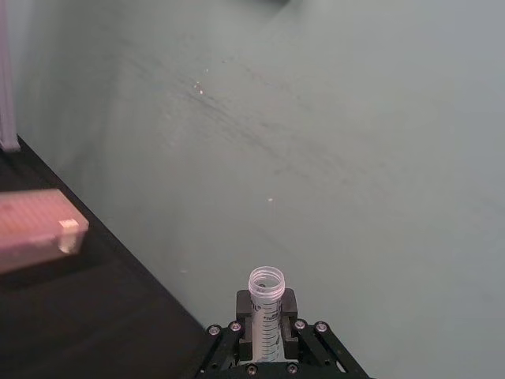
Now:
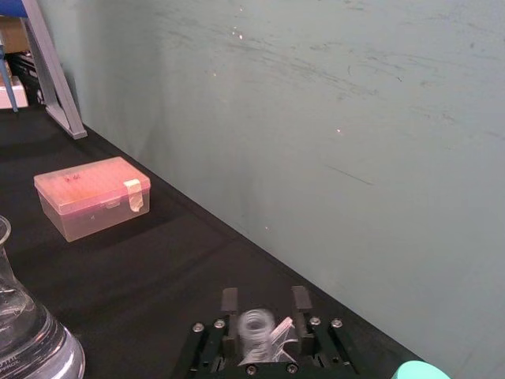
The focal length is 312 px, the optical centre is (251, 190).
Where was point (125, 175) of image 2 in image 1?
[61, 213]
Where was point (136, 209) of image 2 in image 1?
[66, 250]
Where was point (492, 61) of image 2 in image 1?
[394, 179]
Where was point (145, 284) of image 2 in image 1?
[61, 336]
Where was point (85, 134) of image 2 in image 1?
[18, 149]
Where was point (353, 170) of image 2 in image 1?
[276, 236]
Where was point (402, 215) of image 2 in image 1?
[309, 286]
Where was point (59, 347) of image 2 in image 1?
out of view
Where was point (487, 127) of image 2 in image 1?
[384, 228]
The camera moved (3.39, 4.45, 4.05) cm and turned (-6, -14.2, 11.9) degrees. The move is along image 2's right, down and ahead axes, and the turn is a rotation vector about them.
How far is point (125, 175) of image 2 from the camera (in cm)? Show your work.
In image 1: (61, 213)
Lens distortion: small
Without the rotation = (61, 213) rotated by (6, 14.2, -11.9) degrees = (160, 207)
Parallax in x = 160 - 125 = 35 px
Pixels from centre = 160 - 251 = -91 px
Depth = (focal length × move right - pixels from centre × move ahead) / parallax = (312 × 3.39 - (-91) × 4.05) / 35 = (1057.68 - (-368.55)) / 35 = 1426.23 / 35 = 40.7 cm
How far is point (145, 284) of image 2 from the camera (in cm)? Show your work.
In image 1: (61, 336)
Lens distortion: small
Without the rotation = (61, 336) rotated by (6, 14.2, -11.9) degrees = (185, 310)
Parallax in x = 185 - 145 = 40 px
Pixels from centre = 185 - 251 = -66 px
Depth = (focal length × move right - pixels from centre × move ahead) / parallax = (312 × 3.39 - (-66) × 4.05) / 40 = (1057.68 - (-267.3)) / 40 = 1324.98 / 40 = 33.1 cm
